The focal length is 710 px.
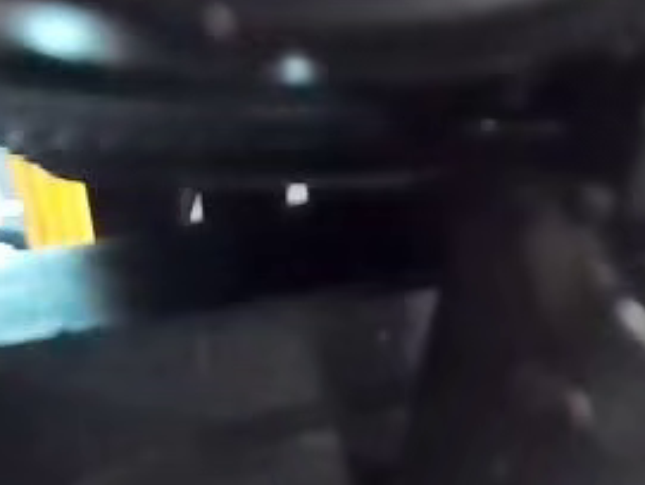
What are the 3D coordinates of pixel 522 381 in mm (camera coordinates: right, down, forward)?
(15, 10, 52)

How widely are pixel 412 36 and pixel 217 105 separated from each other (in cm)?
1.6

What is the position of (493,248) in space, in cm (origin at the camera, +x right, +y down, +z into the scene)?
(1.3, 0.1, 5.6)

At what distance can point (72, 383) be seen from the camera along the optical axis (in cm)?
10.7

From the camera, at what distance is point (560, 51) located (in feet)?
0.18

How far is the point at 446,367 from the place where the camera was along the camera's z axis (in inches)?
2.50

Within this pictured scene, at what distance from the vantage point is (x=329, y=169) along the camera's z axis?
6.6cm

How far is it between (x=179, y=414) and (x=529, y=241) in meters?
0.07

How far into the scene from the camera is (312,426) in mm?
109

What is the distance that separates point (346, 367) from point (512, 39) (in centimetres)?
6.3

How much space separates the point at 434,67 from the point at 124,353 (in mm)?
68

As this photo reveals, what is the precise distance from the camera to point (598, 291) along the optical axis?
4.7 cm

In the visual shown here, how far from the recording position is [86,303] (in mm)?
79

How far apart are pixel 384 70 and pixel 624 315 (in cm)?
2.4

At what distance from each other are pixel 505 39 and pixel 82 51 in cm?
3.1

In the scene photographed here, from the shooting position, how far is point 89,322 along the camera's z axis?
75 mm

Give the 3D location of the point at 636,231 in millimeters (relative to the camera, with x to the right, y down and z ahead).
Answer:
(22, -1, 52)

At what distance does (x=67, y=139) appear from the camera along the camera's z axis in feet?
0.21
